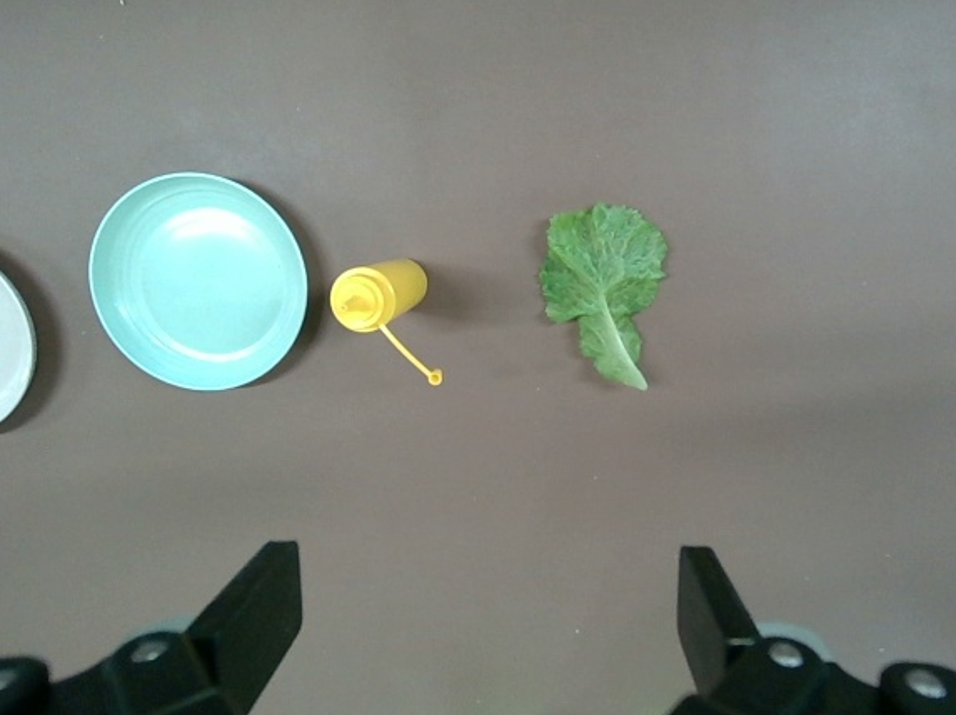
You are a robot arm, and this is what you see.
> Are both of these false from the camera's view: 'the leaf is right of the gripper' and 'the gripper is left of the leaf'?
no
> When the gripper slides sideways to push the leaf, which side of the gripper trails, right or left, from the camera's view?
left
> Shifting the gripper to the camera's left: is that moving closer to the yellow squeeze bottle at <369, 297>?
yes
